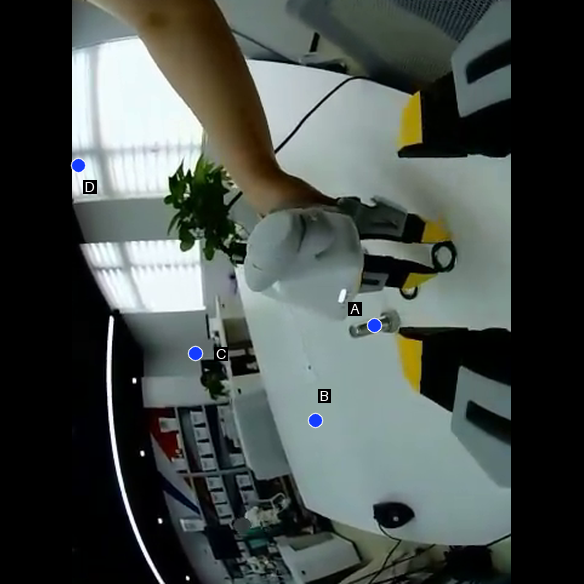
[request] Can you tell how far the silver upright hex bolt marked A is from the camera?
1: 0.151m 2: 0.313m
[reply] 2
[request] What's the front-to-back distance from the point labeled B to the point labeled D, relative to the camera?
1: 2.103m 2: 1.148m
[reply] 2
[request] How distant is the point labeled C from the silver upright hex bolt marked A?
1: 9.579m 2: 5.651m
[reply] 2
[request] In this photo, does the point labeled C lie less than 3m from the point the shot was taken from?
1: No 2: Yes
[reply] 1
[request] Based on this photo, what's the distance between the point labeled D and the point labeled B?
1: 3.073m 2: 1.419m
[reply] 1
